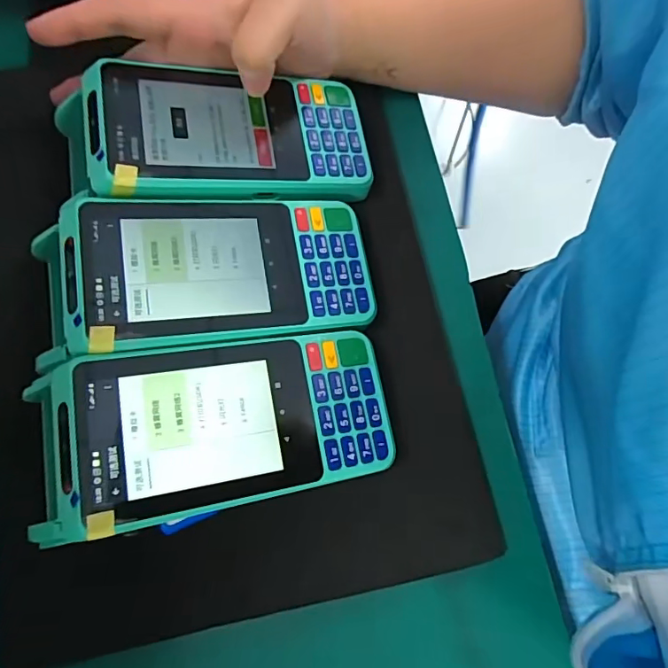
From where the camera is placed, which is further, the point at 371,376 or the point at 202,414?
the point at 371,376

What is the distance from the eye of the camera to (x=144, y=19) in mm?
242

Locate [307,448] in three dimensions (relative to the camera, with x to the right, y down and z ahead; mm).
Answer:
(-12, 53, 232)

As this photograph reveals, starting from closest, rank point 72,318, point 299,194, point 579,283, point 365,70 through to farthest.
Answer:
point 72,318
point 579,283
point 299,194
point 365,70

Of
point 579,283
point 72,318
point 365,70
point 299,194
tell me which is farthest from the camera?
point 365,70

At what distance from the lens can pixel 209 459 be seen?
21.7cm

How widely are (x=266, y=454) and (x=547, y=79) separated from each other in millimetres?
290

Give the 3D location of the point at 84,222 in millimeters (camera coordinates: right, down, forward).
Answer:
(-115, -51, 229)

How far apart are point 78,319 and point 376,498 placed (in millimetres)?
165

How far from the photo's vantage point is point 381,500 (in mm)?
253

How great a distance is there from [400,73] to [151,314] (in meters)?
0.21

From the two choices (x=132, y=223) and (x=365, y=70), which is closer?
(x=132, y=223)

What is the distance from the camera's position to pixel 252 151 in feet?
0.87

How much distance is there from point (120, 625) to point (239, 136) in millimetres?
250

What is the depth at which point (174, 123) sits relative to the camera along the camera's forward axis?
25.3 cm

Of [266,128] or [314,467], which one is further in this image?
[266,128]

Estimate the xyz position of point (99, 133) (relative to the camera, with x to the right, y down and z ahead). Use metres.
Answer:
(-0.113, -0.097, 0.240)

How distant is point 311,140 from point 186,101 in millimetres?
69

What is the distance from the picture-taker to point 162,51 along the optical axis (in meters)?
0.26

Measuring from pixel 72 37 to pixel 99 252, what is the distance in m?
0.11

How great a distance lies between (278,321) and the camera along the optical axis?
244 mm

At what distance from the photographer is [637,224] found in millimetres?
176

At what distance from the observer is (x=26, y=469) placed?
0.888ft
